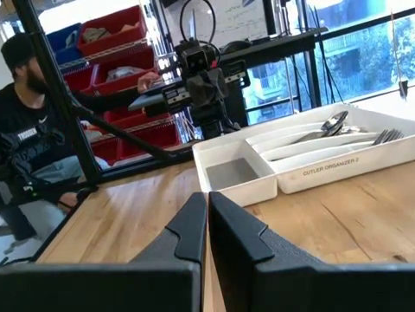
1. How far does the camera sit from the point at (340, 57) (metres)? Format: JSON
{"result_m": 3.55}
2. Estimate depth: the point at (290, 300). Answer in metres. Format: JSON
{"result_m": 0.05}
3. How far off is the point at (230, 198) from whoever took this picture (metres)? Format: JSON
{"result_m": 0.46}
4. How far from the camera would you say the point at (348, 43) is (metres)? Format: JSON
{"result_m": 3.50}
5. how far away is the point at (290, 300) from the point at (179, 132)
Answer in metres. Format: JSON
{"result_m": 2.47}
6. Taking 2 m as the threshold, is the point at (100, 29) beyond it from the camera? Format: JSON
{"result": true}
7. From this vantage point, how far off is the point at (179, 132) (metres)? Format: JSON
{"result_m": 2.49}
